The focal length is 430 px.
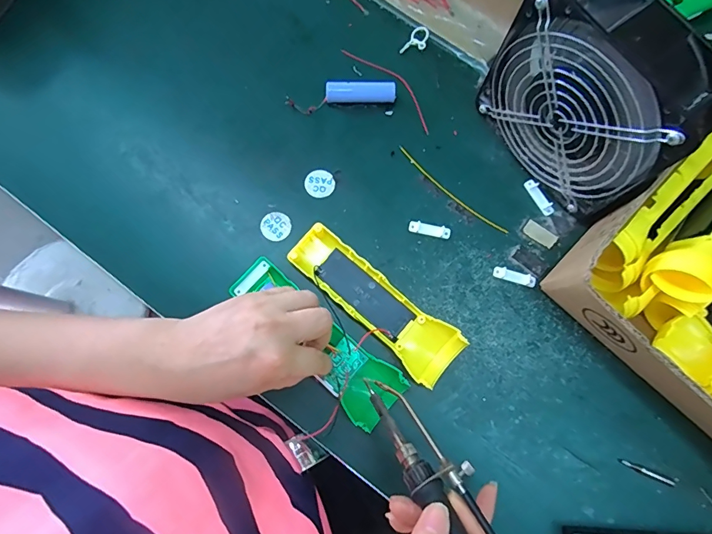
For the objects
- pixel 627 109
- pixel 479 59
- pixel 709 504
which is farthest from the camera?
pixel 479 59

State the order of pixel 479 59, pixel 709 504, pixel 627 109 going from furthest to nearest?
pixel 479 59 → pixel 709 504 → pixel 627 109

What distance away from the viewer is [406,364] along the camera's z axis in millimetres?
344

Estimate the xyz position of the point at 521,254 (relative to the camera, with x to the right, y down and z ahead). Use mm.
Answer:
(150, -11, 388)

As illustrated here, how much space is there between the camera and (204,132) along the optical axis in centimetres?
40.3

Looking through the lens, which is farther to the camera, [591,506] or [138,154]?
[138,154]

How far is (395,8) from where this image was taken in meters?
0.445

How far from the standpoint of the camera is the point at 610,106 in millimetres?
290

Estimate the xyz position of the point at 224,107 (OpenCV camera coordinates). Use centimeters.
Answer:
(-12.5, -15.2, 40.6)

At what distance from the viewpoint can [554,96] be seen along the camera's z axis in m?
0.323

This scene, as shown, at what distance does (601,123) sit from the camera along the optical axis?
0.302m

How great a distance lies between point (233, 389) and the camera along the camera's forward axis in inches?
10.38

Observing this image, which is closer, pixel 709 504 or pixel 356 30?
pixel 709 504

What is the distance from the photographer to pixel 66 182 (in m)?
0.421

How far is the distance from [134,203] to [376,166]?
22.8 cm

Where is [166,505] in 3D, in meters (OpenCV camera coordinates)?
(-0.087, 0.110, 0.196)

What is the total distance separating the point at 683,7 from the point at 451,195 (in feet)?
1.052

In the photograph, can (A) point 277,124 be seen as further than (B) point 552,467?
Yes

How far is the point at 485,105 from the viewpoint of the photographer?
40.1 centimetres

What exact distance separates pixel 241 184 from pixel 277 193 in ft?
0.112

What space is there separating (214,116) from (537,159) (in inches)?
11.85

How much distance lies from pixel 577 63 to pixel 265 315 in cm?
27.1

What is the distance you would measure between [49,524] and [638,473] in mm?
400
